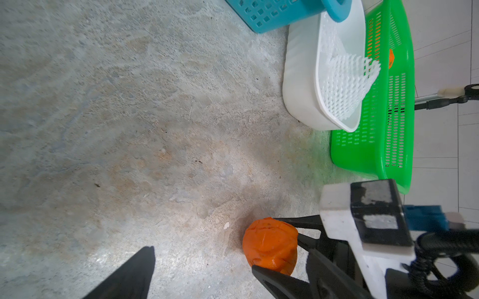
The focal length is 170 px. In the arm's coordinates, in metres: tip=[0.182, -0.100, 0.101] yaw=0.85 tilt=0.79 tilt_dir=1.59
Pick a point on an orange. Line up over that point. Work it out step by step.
Orange: pixel (270, 239)
Where the gripper would land: (177, 213)
Offset right in the picture ≈ 0.087 m
Offset up in the picture ≈ -0.033 m
Picture right, in the arm's axes = (cos(yaw), sin(yaw)) = (cos(0.85), sin(0.85)) = (0.660, 0.751)
Picture up, in the arm's axes = (-sin(yaw), cos(yaw)) = (-0.751, 0.660)
Move = offset right × picture right + offset up × picture up = 0.087 × (0.660, 0.751) + (-0.033) × (-0.751, 0.660) = (0.082, 0.044) m
New position = tip + move = (0.182, -0.100) + (0.082, 0.044) = (0.264, -0.056) m
Distance to move = √(0.082² + 0.044²) = 0.093 m
Lined up already (within 0.02 m)? 0.093 ≥ 0.02, so no
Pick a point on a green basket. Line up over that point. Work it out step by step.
Green basket: pixel (373, 152)
Where the gripper would land: (177, 213)
Offset right in the picture ≈ 0.307 m
Offset up in the picture ≈ 0.062 m
Picture right, in the arm's axes = (cos(yaw), sin(yaw)) = (cos(0.85), sin(0.85)) = (0.660, 0.751)
Picture up, in the arm's axes = (-sin(yaw), cos(yaw)) = (-0.751, 0.660)
Move = offset right × picture right + offset up × picture up = 0.307 × (0.660, 0.751) + 0.062 × (-0.751, 0.660) = (0.156, 0.271) m
New position = tip + move = (0.182, -0.100) + (0.156, 0.271) = (0.338, 0.171) m
Distance to move = √(0.156² + 0.271²) = 0.313 m
Lined up already (within 0.02 m)? 0.313 ≥ 0.02, so no
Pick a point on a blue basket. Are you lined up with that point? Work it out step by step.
Blue basket: pixel (265, 15)
Where the gripper would land: (177, 213)
Offset right in the picture ≈ 0.090 m
Offset up in the picture ≈ 0.212 m
Picture right, in the arm's axes = (cos(yaw), sin(yaw)) = (cos(0.85), sin(0.85)) = (0.660, 0.751)
Picture up, in the arm's axes = (-sin(yaw), cos(yaw)) = (-0.751, 0.660)
Move = offset right × picture right + offset up × picture up = 0.090 × (0.660, 0.751) + 0.212 × (-0.751, 0.660) = (-0.100, 0.208) m
New position = tip + move = (0.182, -0.100) + (-0.100, 0.208) = (0.082, 0.108) m
Distance to move = √((-0.100)² + 0.208²) = 0.231 m
Lined up (within 0.02 m)? 0.231 ≥ 0.02, so no
